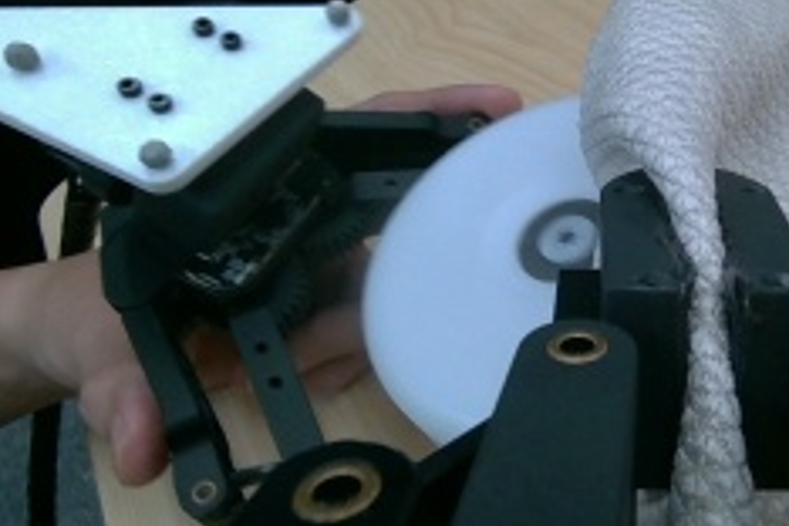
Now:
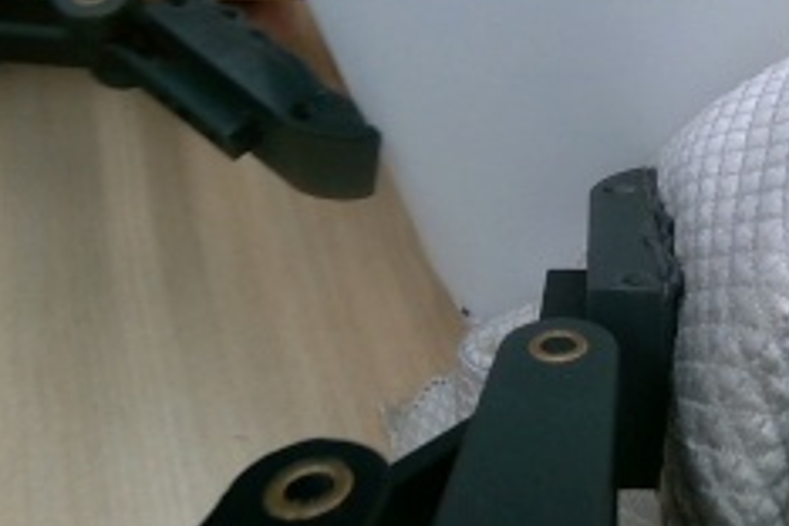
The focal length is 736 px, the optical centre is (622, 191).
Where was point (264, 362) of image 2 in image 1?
out of view
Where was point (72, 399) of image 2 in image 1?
out of view
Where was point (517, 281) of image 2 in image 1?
out of view
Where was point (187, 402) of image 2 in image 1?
out of view
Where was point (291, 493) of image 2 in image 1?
on the gripper
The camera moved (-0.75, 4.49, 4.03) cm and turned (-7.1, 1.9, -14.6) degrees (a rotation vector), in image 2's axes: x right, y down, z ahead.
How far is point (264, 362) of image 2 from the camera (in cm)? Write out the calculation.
In image 1: out of view, so can't triangulate
Depth by eye ≈ 17.8 cm
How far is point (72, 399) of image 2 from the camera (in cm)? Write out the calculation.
In image 1: out of view, so can't triangulate
Depth by eye ≈ 17.5 cm
